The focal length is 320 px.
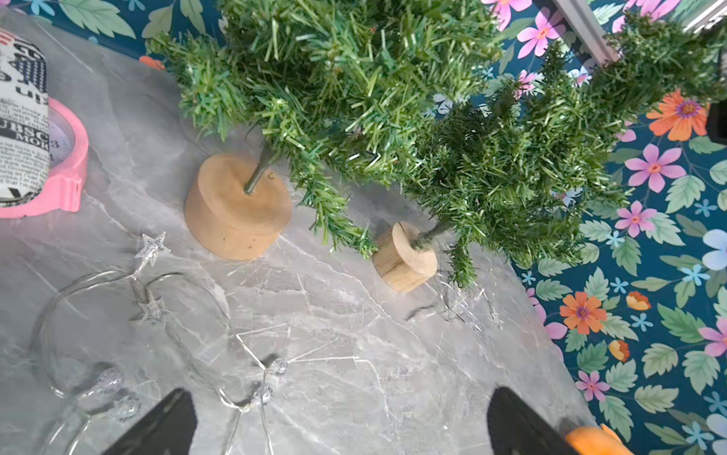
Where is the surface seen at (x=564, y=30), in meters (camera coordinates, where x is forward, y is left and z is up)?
(0.612, -0.371, 0.345)

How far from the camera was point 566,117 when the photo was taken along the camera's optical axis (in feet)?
0.87

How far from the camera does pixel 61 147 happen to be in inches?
10.28

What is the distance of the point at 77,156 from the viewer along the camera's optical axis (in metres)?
0.26

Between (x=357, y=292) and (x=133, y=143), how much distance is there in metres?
0.32

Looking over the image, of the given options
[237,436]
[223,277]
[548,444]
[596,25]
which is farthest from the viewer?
[596,25]

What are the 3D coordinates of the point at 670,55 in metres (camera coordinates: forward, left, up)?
(0.219, -0.199, 0.105)

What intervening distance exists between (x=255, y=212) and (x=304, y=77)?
15.8 centimetres

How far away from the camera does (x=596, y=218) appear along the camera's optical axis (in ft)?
2.55

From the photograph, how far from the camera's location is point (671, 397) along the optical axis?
65.8 centimetres

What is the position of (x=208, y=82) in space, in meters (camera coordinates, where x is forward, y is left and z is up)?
(0.170, 0.085, 0.074)

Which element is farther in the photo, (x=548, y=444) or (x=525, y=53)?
(x=525, y=53)

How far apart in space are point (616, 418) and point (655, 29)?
78.0 centimetres

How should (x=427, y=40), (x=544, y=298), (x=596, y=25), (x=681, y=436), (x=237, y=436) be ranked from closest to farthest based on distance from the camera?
(x=427, y=40)
(x=237, y=436)
(x=596, y=25)
(x=681, y=436)
(x=544, y=298)

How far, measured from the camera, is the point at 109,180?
0.31 m

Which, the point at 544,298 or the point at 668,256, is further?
the point at 544,298

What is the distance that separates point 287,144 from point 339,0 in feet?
0.31

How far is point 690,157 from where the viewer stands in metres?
0.67

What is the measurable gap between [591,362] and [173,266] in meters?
0.86

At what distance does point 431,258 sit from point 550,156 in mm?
258

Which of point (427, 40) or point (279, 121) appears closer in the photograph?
point (427, 40)

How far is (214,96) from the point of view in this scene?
17.8cm

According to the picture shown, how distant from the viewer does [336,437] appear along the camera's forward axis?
1.053 feet
